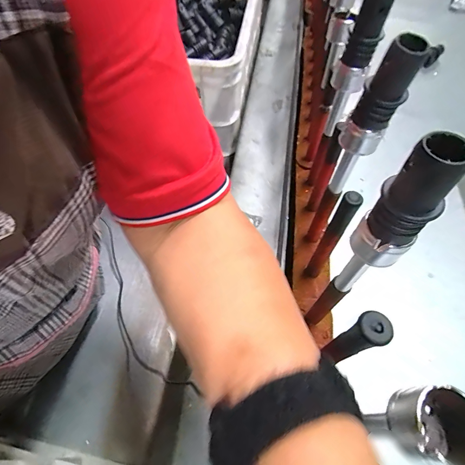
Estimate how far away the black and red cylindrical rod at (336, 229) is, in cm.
31.7
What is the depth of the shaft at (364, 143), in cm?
29.5
